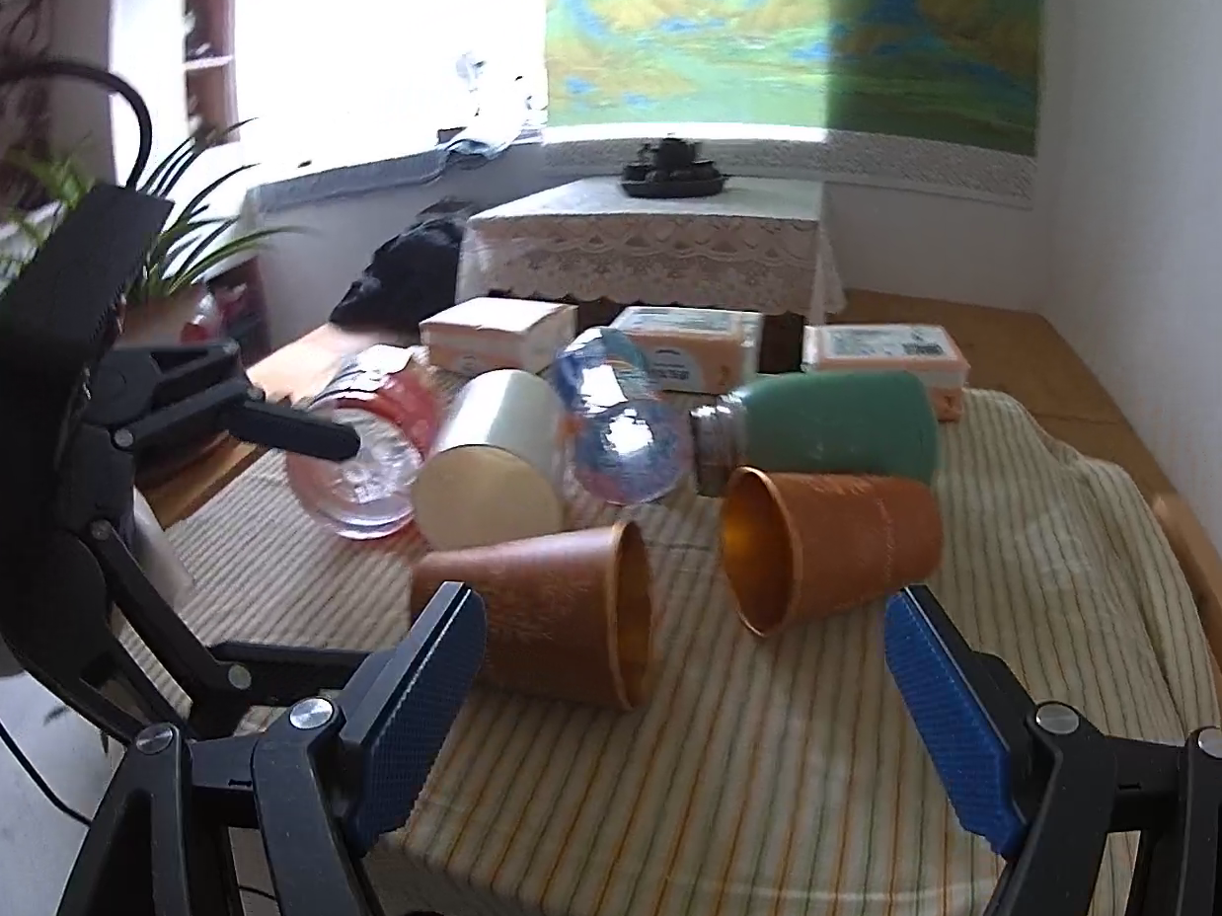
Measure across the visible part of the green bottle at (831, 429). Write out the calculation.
Real size: about 12.7 cm
Edge pixels: (692, 437), (937, 424)
Apparent size = sqrt((937 - 692)^2 + (437 - 424)^2) = 245 px
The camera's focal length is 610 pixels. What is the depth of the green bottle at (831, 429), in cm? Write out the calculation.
Distance = focal length * real size / apparent size = 610 * 12.7 / 245 = 31.6 cm
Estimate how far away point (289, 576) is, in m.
0.276
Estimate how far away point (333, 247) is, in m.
2.044
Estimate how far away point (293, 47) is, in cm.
221.2
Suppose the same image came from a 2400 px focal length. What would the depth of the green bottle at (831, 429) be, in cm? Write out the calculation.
Distance = focal length * real size / apparent size = 2400 * 12.7 / 245 = 124.4 cm
